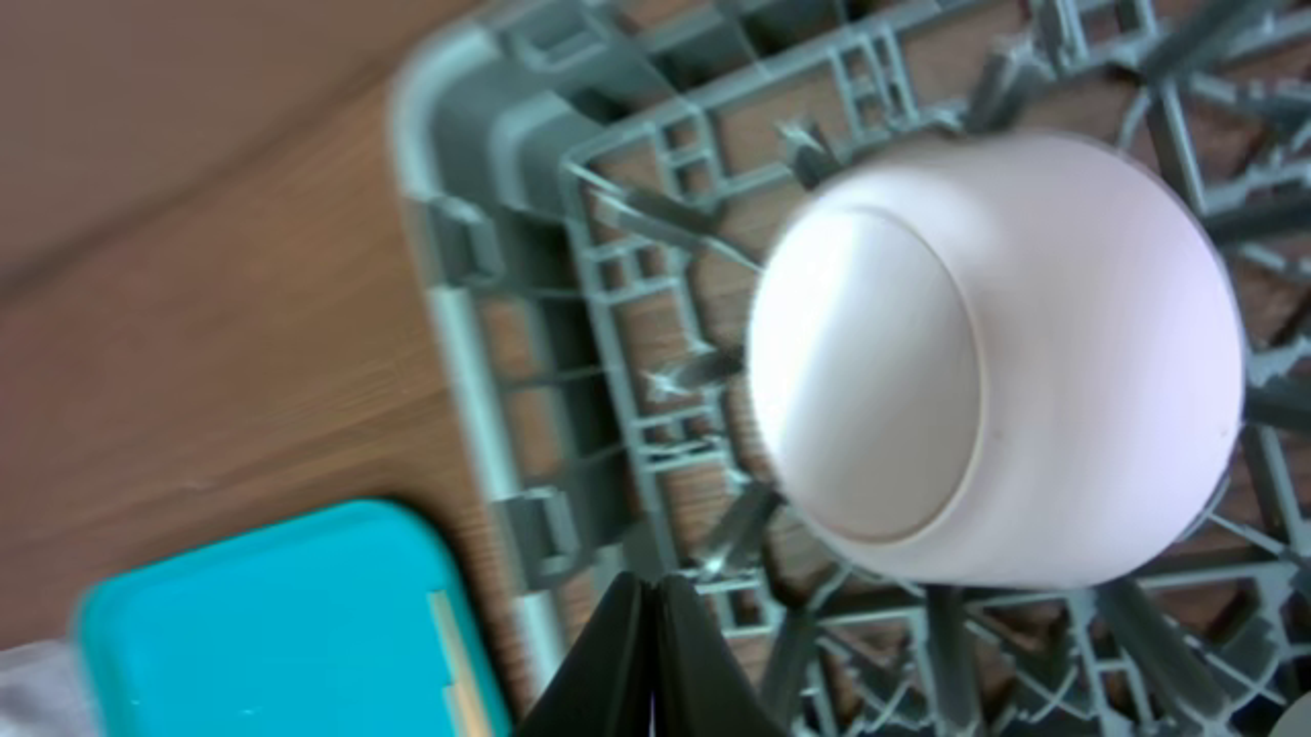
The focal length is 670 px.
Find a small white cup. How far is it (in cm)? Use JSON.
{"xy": [994, 334], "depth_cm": 13.3}
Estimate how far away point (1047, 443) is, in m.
0.133
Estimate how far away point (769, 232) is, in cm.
25.8
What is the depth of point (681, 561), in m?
0.272
